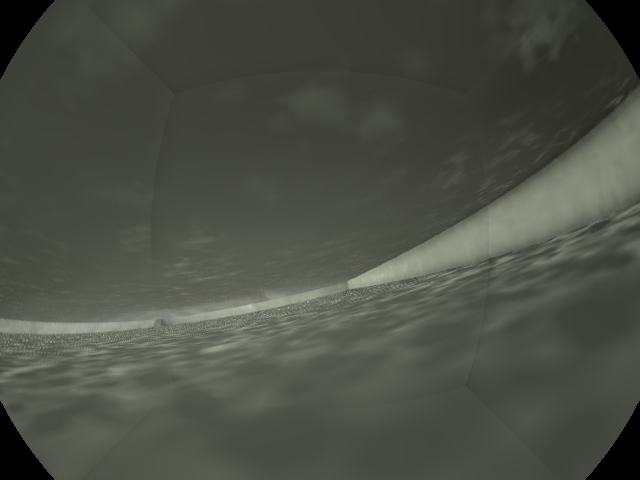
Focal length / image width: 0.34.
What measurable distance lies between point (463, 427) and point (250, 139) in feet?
0.427

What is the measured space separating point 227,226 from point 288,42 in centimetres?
15.5

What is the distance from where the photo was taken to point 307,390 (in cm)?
8.6

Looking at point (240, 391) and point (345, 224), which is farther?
point (345, 224)

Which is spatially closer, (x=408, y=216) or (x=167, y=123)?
(x=167, y=123)

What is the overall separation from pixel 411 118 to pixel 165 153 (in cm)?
12.6

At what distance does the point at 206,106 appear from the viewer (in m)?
0.063

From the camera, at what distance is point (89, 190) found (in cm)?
6.7

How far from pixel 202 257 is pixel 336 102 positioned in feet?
0.775

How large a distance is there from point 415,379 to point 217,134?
5.20 inches

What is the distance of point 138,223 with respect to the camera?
12.0 centimetres

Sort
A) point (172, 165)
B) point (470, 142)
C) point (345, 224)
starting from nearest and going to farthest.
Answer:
point (172, 165)
point (470, 142)
point (345, 224)

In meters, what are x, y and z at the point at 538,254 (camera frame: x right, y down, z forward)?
(0.287, 0.019, 0.178)

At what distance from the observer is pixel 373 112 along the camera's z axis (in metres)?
0.090

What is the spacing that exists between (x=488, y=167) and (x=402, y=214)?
0.135 m

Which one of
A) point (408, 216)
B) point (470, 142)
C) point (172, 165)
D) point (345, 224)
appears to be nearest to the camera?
point (172, 165)

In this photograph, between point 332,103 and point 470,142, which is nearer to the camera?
point 332,103

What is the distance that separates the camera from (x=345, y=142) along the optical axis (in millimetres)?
110

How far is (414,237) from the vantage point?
0.539 metres

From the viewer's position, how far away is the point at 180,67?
4.3cm

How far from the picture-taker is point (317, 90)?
72mm

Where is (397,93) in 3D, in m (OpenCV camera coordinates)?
(0.036, -0.067, 0.079)

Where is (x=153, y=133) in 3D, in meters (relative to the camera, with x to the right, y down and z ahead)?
(-0.069, -0.044, 0.063)
